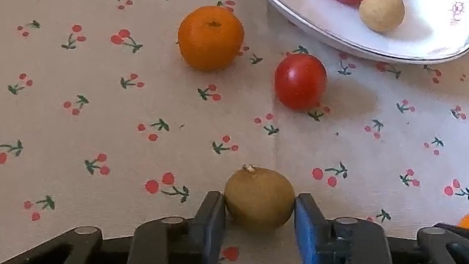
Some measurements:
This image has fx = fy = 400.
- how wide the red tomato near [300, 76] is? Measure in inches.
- 1.0 in.
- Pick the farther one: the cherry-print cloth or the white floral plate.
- The white floral plate.
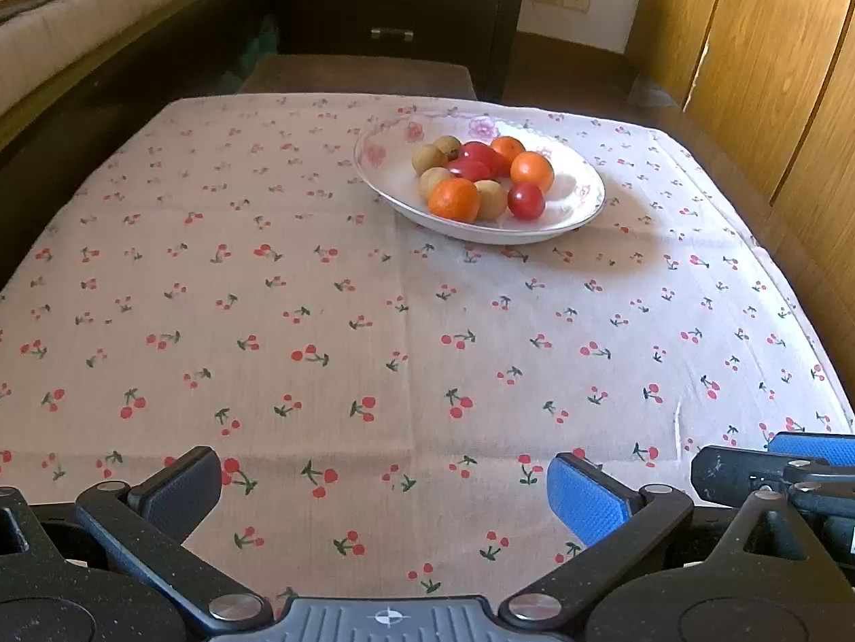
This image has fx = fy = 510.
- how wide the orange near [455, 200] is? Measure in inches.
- 1.2 in.
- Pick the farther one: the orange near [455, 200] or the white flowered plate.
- The white flowered plate.
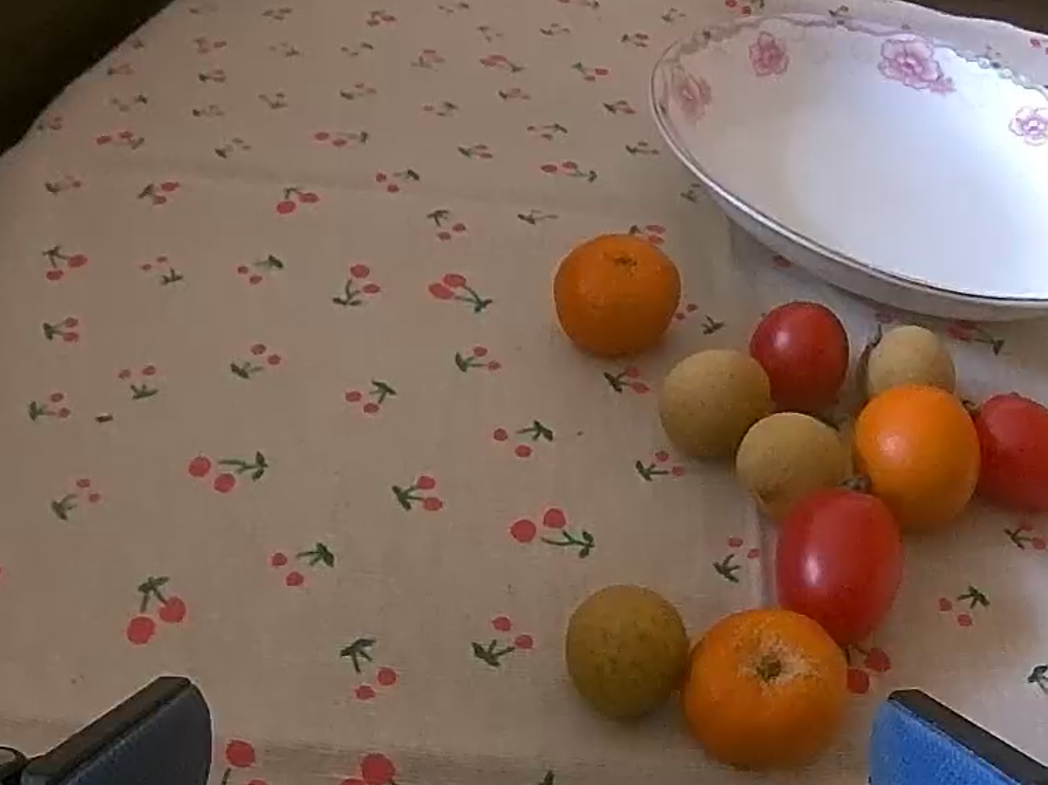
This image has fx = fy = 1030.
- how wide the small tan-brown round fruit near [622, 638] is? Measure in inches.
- 1.0 in.
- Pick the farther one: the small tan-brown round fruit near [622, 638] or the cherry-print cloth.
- The cherry-print cloth.
